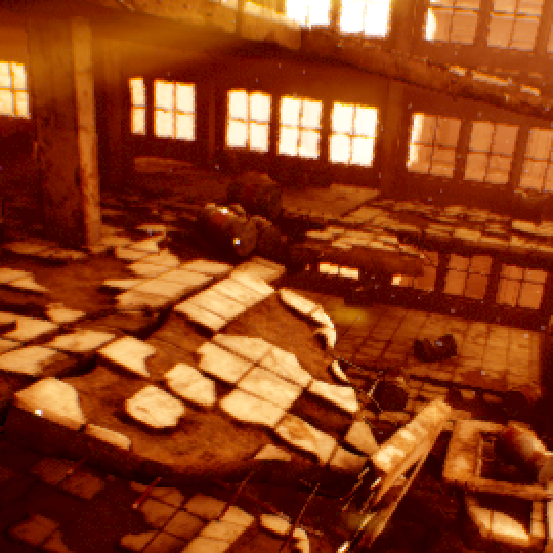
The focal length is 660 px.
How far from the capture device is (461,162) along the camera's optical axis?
16.9 meters

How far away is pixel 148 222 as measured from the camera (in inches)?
450

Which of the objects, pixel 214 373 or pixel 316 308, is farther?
pixel 316 308

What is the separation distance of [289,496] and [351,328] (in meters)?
4.76

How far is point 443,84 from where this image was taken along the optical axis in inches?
398

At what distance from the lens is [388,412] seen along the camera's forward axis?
470 inches

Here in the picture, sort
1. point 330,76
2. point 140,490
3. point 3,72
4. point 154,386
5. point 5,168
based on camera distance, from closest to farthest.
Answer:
point 154,386 → point 140,490 → point 5,168 → point 330,76 → point 3,72

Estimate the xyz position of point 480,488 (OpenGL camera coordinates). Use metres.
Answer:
(2.97, -3.09, -8.90)

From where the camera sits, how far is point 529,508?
9.04 m

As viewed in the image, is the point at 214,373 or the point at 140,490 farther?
the point at 140,490

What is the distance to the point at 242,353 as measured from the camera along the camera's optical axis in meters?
6.74

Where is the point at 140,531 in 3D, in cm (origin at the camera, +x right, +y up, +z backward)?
(-191, -362, -902)

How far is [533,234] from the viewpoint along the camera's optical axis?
13716 millimetres

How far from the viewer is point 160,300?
7364mm

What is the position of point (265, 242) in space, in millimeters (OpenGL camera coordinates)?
(-130, 454, -10948)

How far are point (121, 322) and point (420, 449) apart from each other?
3285mm

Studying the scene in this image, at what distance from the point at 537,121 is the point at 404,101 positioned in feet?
10.8

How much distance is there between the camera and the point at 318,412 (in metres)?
6.39

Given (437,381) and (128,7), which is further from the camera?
(437,381)

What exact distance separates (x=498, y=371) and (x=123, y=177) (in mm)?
9141

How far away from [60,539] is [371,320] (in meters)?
10.1

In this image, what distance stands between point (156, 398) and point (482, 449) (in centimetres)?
636

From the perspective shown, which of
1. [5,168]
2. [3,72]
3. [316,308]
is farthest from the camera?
[3,72]
